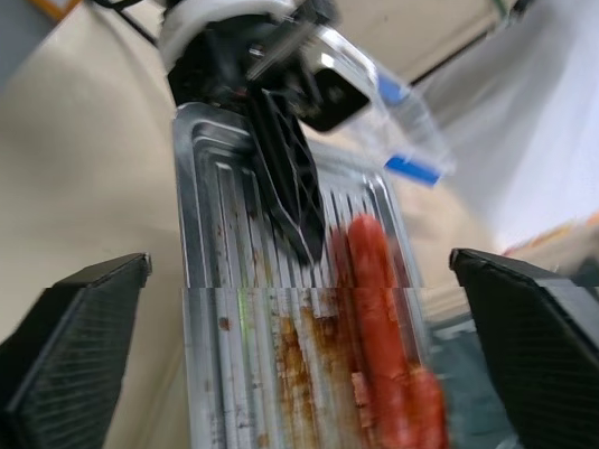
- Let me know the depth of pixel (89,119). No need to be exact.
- Roughly 23 cm.
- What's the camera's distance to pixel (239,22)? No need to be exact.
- Roughly 17 cm.
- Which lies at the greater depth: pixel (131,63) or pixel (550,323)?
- Pixel (131,63).
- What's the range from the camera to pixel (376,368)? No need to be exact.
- Roughly 19 cm.
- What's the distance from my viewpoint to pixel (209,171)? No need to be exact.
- Roughly 17 cm.
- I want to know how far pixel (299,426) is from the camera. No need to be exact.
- Roughly 15 cm.
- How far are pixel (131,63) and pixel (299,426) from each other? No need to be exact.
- Roughly 24 cm.
